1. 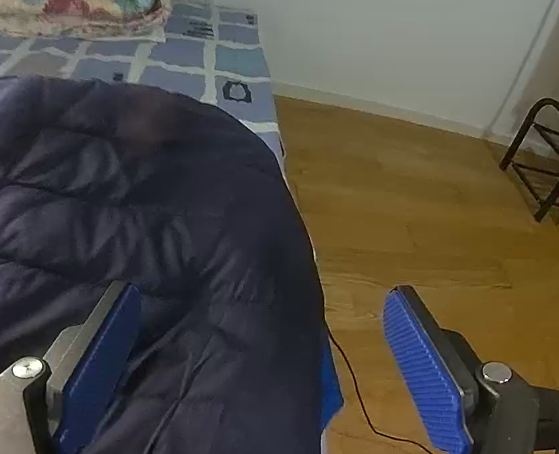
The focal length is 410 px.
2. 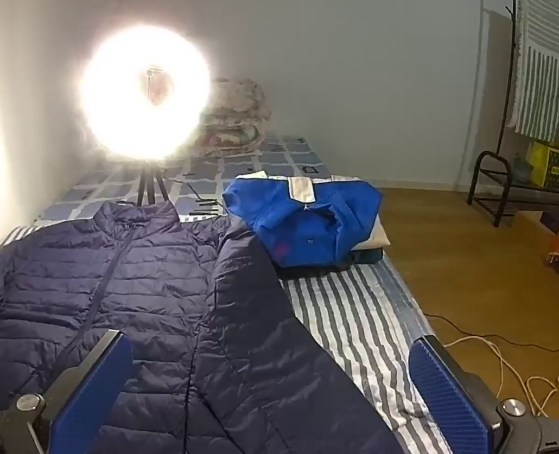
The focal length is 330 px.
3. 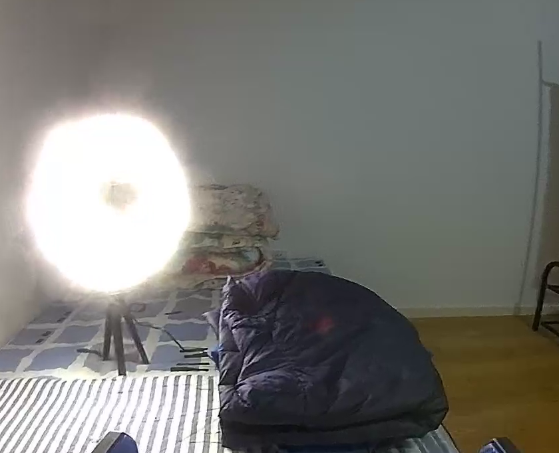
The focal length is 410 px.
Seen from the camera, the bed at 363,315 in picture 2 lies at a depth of 552 millimetres.
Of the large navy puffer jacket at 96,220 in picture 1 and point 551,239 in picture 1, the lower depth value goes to the large navy puffer jacket at 96,220 in picture 1.
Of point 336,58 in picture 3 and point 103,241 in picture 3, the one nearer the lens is point 103,241 in picture 3.
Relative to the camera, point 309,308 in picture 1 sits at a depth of 252 millimetres.
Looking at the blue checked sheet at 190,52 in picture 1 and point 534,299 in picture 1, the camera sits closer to the blue checked sheet at 190,52 in picture 1.
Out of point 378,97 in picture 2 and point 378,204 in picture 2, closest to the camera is point 378,204 in picture 2.
